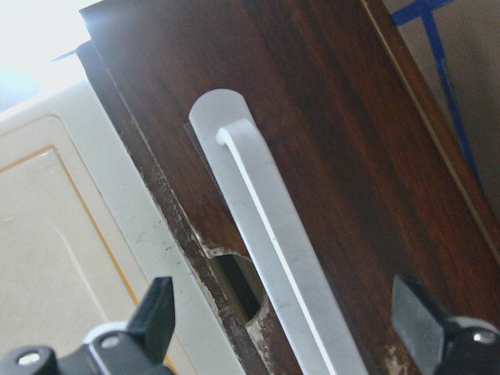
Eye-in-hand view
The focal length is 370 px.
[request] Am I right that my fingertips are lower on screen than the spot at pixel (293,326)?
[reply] no
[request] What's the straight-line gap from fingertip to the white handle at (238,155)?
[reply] 61 millimeters
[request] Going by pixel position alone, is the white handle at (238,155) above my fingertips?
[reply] yes
